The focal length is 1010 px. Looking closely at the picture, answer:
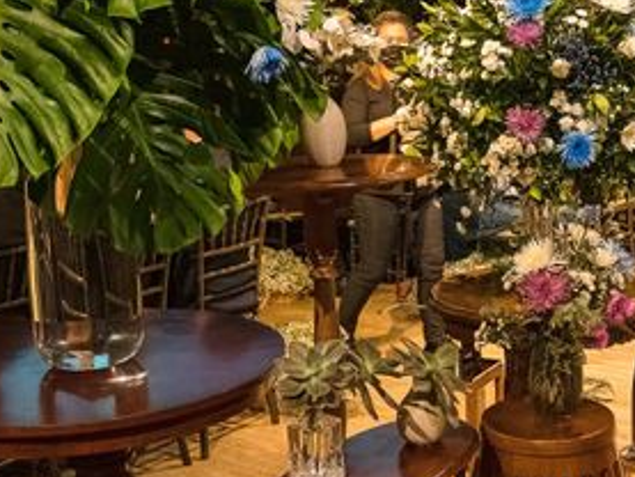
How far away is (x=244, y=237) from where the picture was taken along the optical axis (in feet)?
13.6

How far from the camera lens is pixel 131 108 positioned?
1885 mm

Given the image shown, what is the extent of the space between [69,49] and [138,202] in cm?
30

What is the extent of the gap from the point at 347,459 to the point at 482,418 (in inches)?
19.8

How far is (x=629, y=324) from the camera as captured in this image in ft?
8.28

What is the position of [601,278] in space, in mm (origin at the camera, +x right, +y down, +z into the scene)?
(664, 94, 2294)

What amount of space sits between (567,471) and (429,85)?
41.4 inches

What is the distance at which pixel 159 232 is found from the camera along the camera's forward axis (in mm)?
1917

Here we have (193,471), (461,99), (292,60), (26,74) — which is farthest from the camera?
(193,471)

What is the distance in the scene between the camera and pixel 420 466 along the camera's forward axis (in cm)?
203

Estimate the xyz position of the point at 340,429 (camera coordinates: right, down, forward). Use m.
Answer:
(0.05, 0.37, 1.98)

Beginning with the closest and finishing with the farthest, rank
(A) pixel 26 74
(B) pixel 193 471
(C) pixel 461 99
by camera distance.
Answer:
1. (A) pixel 26 74
2. (C) pixel 461 99
3. (B) pixel 193 471

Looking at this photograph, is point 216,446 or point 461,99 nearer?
point 461,99

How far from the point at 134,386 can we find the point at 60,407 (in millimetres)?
152

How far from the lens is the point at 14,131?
1.71 m

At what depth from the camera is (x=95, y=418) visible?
192 centimetres

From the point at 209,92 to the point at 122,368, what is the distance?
1.96 feet

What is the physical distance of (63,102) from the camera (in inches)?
68.7

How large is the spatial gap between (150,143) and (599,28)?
116 cm

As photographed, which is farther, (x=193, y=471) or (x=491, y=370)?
(x=193, y=471)

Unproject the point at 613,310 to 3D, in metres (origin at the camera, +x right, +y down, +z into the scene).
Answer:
(0.70, 0.17, 2.33)

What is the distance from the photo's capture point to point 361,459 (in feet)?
6.85
